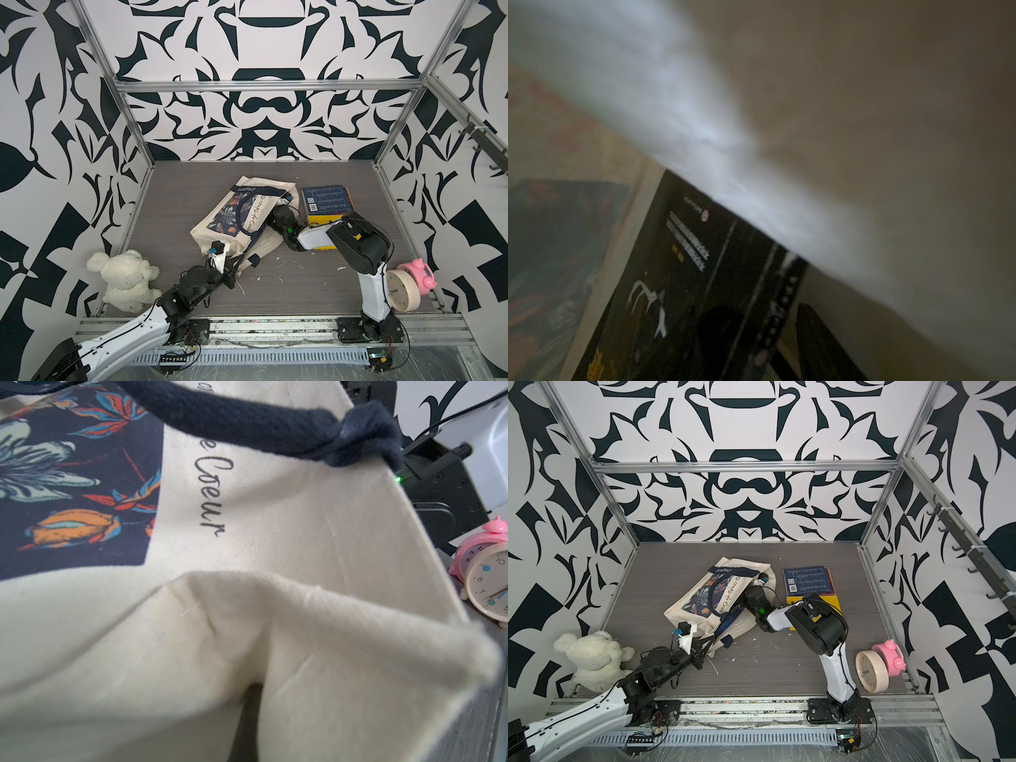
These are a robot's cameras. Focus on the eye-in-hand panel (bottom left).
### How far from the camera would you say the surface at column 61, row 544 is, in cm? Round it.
8

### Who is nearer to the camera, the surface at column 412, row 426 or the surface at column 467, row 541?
surface at column 467, row 541

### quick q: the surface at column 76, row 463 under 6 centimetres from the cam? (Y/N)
N

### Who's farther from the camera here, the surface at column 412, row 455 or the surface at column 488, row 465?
surface at column 412, row 455

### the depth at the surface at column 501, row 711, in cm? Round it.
30

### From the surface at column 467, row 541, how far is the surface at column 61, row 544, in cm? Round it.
59

